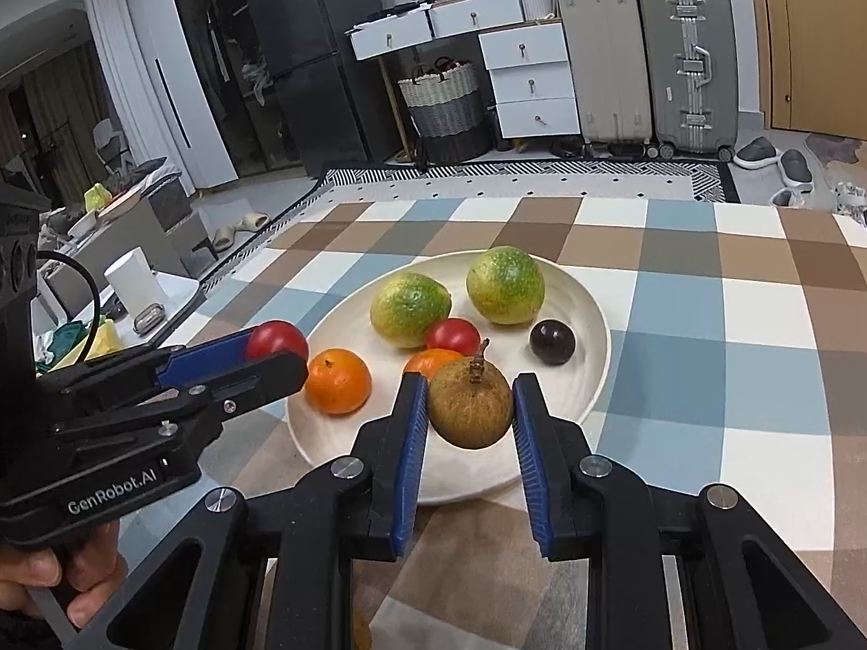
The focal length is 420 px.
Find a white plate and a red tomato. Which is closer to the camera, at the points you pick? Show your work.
White plate: at (454, 475), depth ≈ 21.3 cm
Red tomato: at (457, 335), depth ≈ 26.1 cm
Comparison: 21.3 < 26.1
Closer: white plate
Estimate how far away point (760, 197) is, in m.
1.234
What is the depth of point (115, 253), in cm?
103.0
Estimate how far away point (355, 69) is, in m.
1.942
